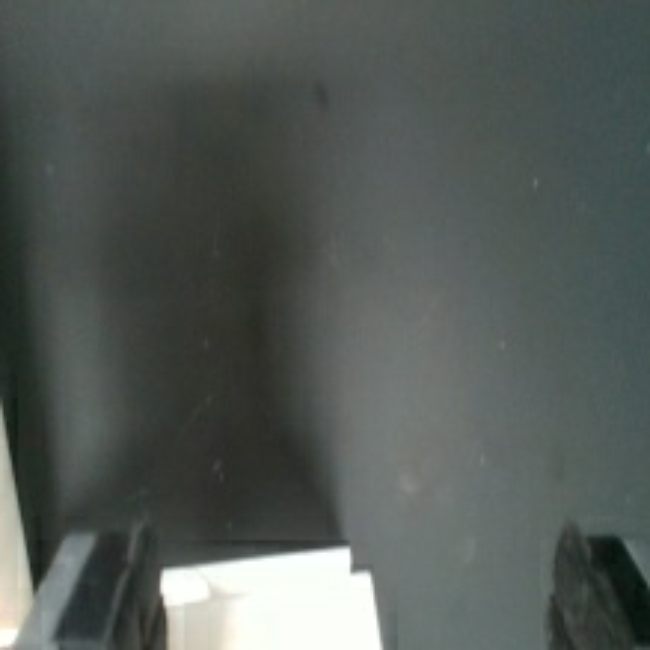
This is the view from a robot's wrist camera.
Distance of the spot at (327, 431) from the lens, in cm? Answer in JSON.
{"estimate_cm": 16.6}
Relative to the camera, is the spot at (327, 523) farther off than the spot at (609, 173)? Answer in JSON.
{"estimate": true}
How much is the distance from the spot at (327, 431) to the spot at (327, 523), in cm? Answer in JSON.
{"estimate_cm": 2.3}
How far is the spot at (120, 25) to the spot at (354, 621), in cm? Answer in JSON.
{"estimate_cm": 14.5}
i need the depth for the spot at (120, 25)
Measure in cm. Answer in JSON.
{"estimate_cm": 12.8}
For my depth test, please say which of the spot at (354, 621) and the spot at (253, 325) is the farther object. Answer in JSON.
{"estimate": "spot at (354, 621)"}
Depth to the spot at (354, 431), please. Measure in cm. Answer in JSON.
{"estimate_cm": 16.7}
